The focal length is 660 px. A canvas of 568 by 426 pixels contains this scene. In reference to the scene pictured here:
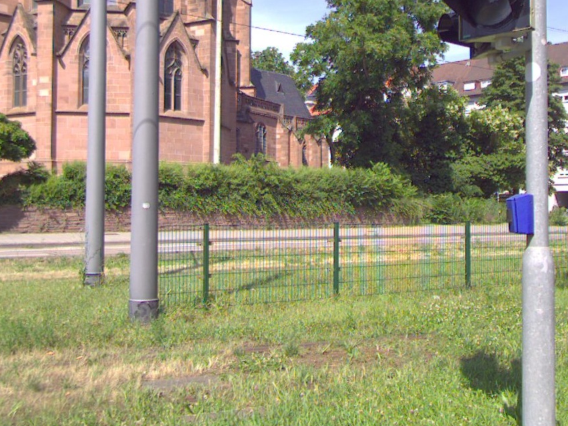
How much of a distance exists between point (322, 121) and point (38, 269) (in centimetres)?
3100

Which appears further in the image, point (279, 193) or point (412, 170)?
point (412, 170)

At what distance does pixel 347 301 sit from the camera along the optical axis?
9.25 meters

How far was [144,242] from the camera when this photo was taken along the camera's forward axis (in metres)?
7.86

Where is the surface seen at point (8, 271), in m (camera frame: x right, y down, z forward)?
(-5.77, 1.17, 13.78)

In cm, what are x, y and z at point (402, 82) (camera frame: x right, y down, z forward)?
(771, -821, 4256)

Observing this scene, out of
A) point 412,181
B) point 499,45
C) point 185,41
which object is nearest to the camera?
point 499,45

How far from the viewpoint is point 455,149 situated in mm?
48703

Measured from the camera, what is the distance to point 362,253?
18.3 metres

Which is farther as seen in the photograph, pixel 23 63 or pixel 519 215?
pixel 23 63

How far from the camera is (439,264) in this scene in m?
14.3

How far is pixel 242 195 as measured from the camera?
32.9 metres

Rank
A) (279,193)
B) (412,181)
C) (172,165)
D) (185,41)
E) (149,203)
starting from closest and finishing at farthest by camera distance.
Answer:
(149,203) → (172,165) → (279,193) → (185,41) → (412,181)

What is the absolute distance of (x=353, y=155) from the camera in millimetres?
44534

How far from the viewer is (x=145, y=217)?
25.7 ft

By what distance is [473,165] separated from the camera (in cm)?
4793

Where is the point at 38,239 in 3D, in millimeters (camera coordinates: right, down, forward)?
(-9242, 926, 24678)

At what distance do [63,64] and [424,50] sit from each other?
21.9 m

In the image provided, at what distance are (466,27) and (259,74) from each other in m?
67.2

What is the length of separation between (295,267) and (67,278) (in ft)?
15.7

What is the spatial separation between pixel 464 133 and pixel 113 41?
26784 millimetres

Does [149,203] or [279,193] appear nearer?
[149,203]

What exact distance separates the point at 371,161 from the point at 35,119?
18837 mm
